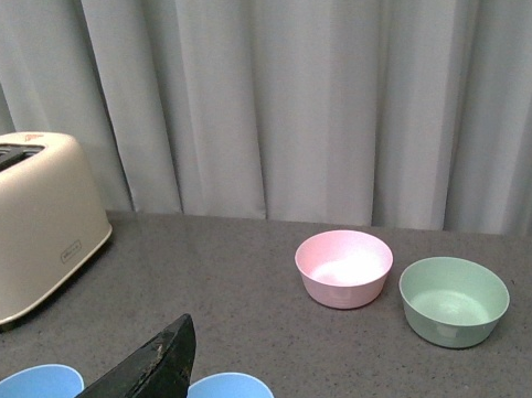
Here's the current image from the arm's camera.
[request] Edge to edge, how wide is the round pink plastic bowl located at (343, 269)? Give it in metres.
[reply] 0.113
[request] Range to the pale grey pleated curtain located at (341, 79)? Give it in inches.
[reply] 22.5
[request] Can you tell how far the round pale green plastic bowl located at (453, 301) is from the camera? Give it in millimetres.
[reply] 527
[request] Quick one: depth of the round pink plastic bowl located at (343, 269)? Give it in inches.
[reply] 23.1
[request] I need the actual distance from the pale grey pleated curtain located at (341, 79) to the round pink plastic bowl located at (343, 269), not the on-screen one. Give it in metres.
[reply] 0.249
